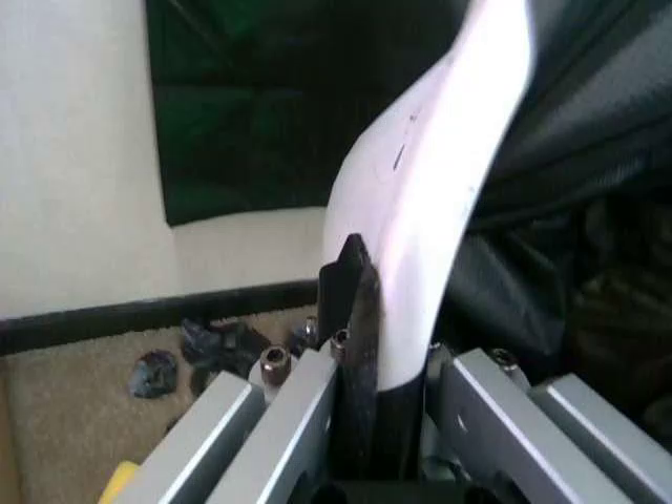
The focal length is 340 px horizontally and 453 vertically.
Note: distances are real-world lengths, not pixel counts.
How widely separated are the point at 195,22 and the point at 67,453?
0.408 m

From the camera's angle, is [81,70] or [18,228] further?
[18,228]

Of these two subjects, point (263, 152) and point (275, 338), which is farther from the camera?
point (275, 338)

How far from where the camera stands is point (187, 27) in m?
0.264

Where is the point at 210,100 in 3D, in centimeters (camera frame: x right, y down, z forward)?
(-10.9, -10.3, 30.1)

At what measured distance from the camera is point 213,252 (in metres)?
0.464

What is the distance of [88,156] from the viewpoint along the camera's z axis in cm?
31.4

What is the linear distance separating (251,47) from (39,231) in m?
0.264

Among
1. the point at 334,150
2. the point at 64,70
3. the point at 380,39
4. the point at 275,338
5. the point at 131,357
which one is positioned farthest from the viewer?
the point at 275,338

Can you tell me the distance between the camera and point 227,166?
13.52 inches

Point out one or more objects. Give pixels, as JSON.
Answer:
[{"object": "trash bin", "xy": [441, 201]}]

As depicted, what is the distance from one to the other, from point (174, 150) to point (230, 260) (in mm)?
189

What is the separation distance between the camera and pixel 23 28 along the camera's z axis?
0.805ft

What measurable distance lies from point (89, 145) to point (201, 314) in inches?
10.44

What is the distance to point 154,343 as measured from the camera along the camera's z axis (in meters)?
0.503

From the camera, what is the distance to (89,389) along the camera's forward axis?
0.449m

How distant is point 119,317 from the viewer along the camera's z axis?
47.5 centimetres

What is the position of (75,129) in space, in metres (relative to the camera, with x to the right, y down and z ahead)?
(-0.227, -0.082, 0.295)
